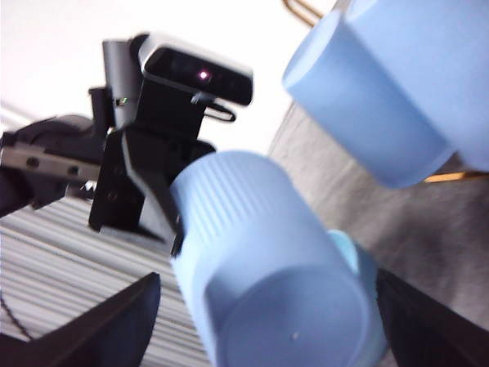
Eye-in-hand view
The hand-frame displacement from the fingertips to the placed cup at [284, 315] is 0.5 cm right, 2.0 cm down and 0.9 cm forward.
